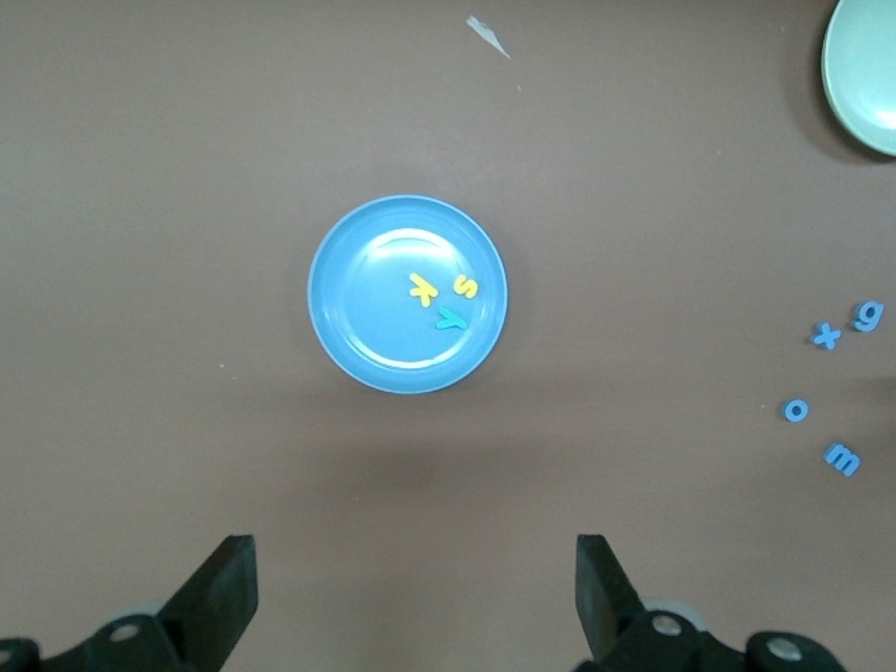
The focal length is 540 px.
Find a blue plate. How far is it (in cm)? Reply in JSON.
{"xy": [364, 310], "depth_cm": 55.5}
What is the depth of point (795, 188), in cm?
56.0
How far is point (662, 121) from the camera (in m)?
0.547
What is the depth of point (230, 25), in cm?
52.1
